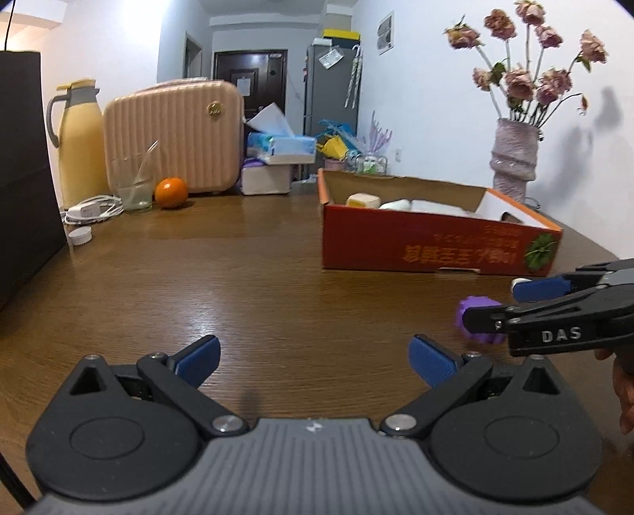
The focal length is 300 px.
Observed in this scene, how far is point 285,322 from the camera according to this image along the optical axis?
234mm

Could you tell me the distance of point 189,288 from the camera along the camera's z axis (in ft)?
0.882

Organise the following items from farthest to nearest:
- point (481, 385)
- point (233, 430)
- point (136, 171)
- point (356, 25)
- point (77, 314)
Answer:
point (356, 25) > point (136, 171) > point (77, 314) > point (481, 385) > point (233, 430)

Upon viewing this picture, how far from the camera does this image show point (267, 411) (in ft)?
0.516

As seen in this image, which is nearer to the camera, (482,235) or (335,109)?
(482,235)

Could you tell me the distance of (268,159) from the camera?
529 mm

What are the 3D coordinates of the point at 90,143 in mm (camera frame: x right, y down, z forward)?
(-509, -274, 483)

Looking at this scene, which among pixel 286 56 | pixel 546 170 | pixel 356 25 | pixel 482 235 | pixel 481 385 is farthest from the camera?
pixel 286 56

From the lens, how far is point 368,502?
0.037 meters

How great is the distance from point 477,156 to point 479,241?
1.044 m

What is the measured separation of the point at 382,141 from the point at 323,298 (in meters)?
2.267

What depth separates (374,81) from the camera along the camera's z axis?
226.5cm

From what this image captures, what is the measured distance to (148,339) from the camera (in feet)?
0.655

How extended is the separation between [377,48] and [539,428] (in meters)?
2.860

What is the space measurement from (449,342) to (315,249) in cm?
19.8

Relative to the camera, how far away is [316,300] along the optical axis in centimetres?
26.4

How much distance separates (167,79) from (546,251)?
3.212 meters

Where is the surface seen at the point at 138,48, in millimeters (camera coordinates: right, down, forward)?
(-1647, -1999, 1816)

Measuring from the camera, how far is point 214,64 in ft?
12.243

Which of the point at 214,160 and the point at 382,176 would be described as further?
the point at 214,160

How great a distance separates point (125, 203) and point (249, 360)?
1.506ft

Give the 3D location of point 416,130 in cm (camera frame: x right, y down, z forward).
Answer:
(62.1, -83.1, 163.2)

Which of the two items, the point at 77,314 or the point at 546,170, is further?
the point at 546,170
